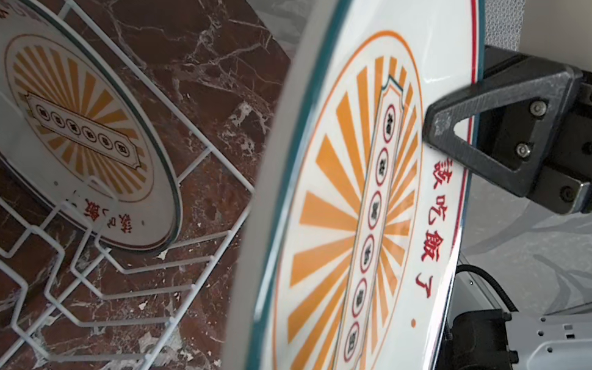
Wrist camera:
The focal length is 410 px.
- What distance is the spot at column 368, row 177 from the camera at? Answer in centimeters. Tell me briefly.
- Close to 13.0 centimetres.
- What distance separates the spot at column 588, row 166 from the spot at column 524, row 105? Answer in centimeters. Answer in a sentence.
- That's roughly 4.5 centimetres.
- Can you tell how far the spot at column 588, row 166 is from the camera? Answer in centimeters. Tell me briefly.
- About 19.9 centimetres.
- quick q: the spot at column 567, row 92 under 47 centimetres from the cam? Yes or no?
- yes
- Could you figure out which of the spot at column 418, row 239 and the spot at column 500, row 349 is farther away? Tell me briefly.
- The spot at column 500, row 349, I'd say.
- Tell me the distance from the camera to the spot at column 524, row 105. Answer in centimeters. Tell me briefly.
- 19.9 centimetres, roughly.
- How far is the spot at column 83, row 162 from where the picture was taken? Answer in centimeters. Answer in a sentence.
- I'd estimate 32.3 centimetres.
